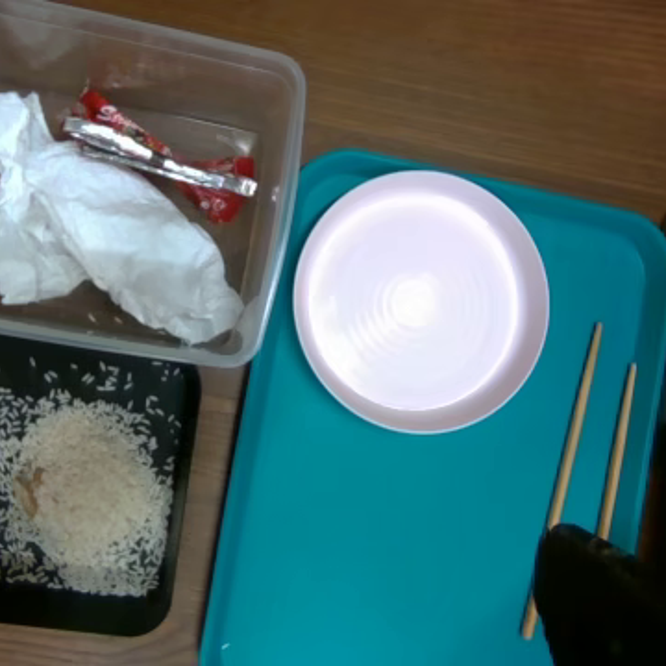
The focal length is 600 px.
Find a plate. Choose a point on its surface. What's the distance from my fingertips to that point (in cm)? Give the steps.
Where the fingertips would meet: at (247, 547), depth ≈ 9.5 cm
Plate: at (420, 274), depth ≈ 44.5 cm
Ahead = object depth - fingertip depth = 44.5 - 9.5 = 35.0 cm
Right of the fingertips ≈ 12.4 cm
Down from the fingertips ≈ -7.8 cm
Distance = √(ahead² + right² + down²) = √(35.0² + 12.4² + (-7.8)²) = 37.9 cm
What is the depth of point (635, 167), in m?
0.47
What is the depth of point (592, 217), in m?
0.45
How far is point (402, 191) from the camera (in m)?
0.43
